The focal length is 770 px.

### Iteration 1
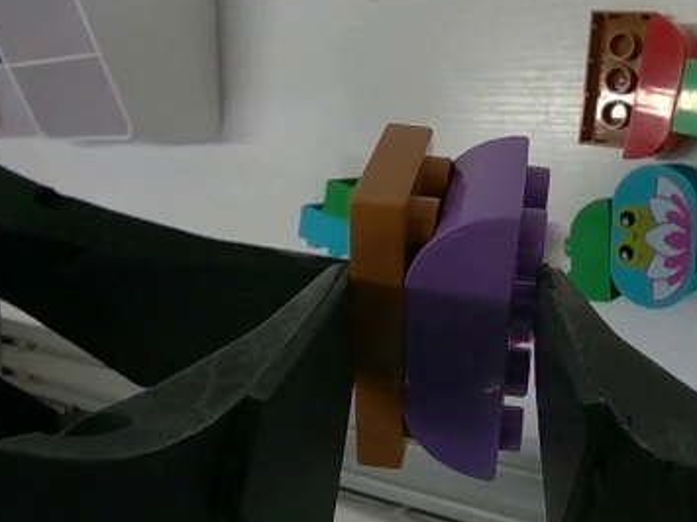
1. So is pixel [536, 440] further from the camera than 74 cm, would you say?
no
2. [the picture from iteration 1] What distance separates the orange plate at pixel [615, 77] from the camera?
34.0 cm

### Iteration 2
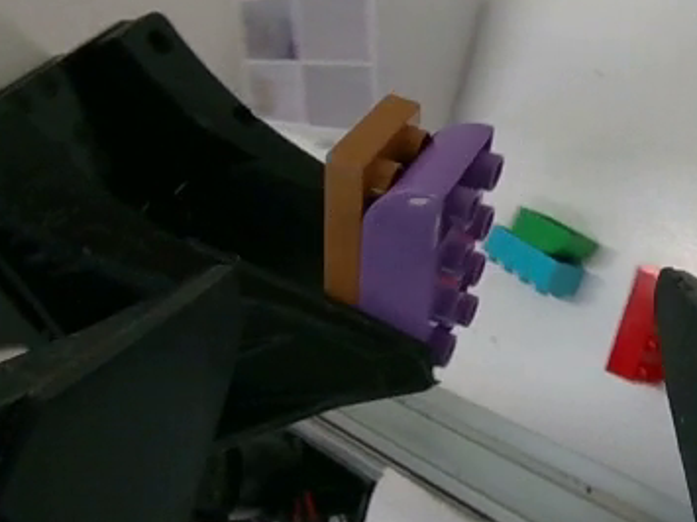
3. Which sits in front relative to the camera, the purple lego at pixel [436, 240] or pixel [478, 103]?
the purple lego at pixel [436, 240]
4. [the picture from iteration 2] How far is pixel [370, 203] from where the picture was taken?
17.8 cm
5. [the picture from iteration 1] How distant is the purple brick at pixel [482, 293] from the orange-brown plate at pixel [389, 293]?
1.6 cm
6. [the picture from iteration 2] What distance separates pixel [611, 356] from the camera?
41.5 cm
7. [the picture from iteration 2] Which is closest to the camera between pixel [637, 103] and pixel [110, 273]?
pixel [110, 273]
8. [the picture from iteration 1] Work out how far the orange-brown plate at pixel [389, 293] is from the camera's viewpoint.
13.6 cm
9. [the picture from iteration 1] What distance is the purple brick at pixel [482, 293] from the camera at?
13.1 cm
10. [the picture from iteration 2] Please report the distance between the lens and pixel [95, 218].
19.4 cm
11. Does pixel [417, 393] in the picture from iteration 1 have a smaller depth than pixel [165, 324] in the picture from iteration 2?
no
